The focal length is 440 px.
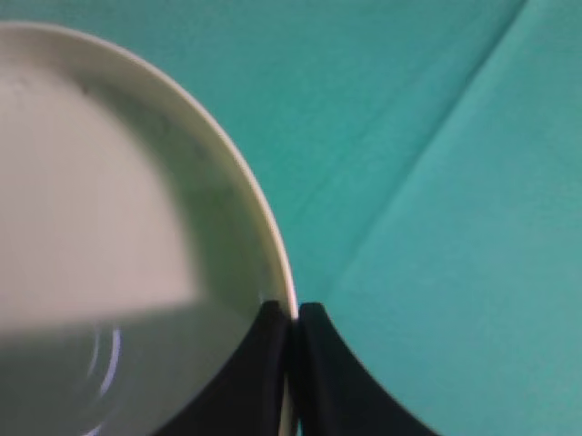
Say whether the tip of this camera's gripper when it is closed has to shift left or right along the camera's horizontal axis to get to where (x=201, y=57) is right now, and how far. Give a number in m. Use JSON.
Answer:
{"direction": "left", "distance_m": 0.044}

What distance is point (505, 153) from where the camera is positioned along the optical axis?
238 mm

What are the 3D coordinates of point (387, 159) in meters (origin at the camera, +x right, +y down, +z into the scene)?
(0.049, -0.022, 0.229)

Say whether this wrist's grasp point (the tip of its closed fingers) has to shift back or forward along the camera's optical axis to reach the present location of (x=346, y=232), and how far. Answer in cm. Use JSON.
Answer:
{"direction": "forward", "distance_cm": 10.1}

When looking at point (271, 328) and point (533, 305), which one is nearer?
point (271, 328)

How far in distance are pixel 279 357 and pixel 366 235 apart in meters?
0.145

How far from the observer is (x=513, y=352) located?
23.0 centimetres

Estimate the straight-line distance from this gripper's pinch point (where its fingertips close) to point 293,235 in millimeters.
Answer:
97

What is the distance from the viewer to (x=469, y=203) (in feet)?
0.766

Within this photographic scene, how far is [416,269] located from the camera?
22.6 centimetres

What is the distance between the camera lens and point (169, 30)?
0.715ft

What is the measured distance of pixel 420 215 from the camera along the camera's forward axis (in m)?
0.229

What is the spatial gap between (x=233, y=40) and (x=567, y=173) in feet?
0.624

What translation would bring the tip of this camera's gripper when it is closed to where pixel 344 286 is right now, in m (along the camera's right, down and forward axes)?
(0.026, 0.016, 0.099)

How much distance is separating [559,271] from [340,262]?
0.390 feet

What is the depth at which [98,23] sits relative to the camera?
215 millimetres

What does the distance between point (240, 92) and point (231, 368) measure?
16.3cm

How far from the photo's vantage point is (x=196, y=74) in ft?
0.714

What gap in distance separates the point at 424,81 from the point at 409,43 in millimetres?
21

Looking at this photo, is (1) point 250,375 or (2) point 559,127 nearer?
(1) point 250,375

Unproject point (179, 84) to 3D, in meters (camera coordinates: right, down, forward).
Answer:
(-0.055, -0.056, 0.216)

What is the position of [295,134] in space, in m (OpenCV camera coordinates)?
(0.001, -0.033, 0.222)

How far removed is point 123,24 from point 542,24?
0.725ft

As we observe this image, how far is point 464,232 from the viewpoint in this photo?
0.232m

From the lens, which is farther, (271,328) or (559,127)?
(559,127)
